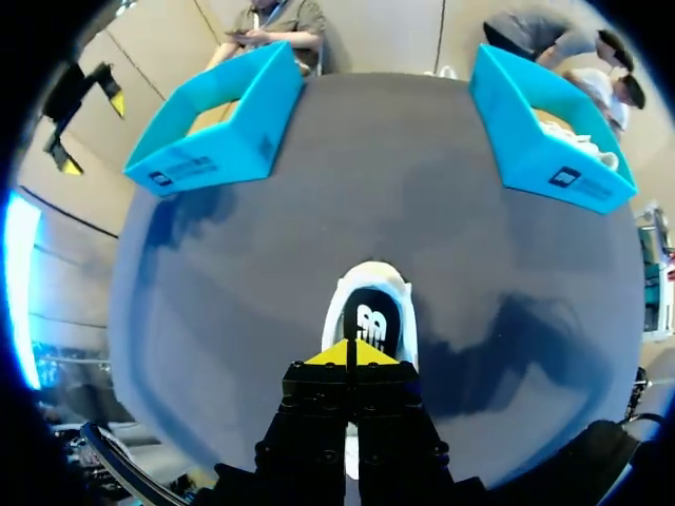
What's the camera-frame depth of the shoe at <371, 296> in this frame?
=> 18.6 centimetres
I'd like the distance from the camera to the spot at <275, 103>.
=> 31.8 centimetres
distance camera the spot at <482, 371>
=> 24.7 centimetres
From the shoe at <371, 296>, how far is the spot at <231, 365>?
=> 26.7 centimetres
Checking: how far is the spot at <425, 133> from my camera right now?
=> 34.1 centimetres
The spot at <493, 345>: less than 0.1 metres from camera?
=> no
